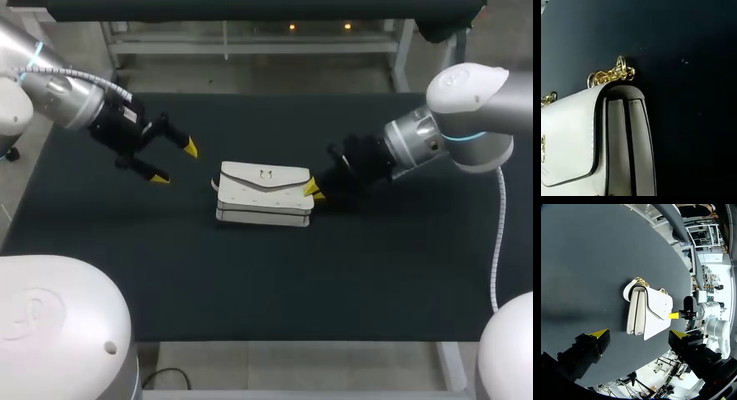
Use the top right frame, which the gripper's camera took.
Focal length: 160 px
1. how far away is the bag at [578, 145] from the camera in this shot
9.8 cm
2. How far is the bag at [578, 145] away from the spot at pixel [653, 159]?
5.7 cm
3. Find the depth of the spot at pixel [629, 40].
13.7 cm
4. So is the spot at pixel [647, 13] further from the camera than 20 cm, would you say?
no
